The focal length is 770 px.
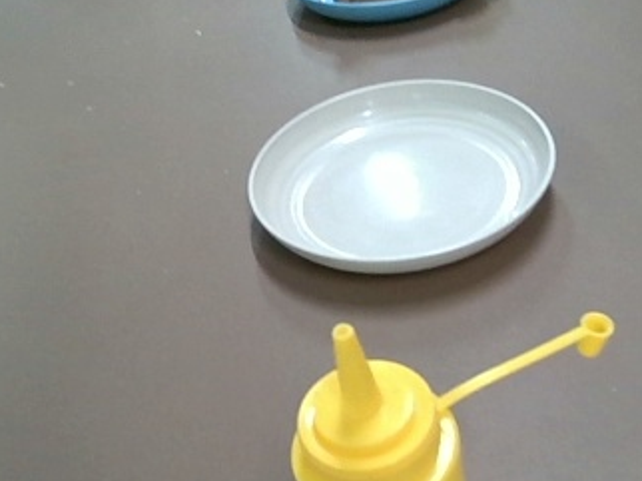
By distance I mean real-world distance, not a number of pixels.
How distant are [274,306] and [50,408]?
138 mm

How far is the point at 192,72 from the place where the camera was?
71.5 centimetres

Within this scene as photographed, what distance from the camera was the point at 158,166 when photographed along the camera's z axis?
1.991 feet

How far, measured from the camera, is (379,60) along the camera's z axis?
670 mm

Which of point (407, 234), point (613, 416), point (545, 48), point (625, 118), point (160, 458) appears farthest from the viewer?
point (545, 48)

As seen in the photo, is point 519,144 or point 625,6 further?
point 625,6

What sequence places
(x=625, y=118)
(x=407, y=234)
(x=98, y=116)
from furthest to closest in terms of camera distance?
(x=98, y=116)
(x=625, y=118)
(x=407, y=234)

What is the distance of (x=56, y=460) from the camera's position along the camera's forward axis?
0.40 metres

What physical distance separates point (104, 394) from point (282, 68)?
0.36 metres

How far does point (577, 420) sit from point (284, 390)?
0.500ft

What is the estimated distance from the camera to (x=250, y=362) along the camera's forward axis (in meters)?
0.43

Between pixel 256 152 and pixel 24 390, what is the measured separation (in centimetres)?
24.5

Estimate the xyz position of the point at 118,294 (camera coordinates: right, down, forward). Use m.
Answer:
(-0.128, 0.035, 0.497)

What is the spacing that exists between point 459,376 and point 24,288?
0.977ft

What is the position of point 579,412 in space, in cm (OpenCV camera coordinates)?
(12.6, 8.4, 36.3)

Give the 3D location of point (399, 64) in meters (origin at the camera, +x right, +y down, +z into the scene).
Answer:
(0.067, -0.145, 0.661)

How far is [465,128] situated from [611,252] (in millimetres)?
152

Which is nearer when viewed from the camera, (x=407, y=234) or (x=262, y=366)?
(x=262, y=366)

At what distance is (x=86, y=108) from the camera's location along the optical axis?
700 millimetres

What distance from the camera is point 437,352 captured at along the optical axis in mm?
410

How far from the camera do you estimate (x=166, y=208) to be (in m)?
0.56

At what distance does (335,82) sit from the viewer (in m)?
0.66

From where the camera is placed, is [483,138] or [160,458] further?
[483,138]
